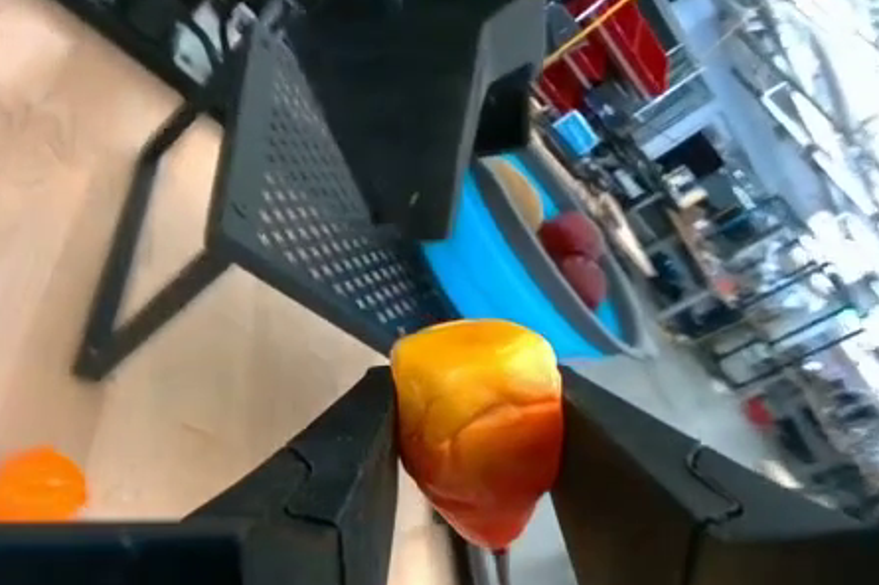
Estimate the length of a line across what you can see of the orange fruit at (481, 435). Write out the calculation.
True span ~ 3.7 cm
Opposite edges: (470, 318), (493, 550)
Span in pixels = sqrt((493 - 470)**2 + (550 - 318)**2) = 233 px
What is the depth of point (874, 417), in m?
4.690
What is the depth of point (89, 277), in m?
0.379
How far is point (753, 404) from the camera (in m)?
5.531
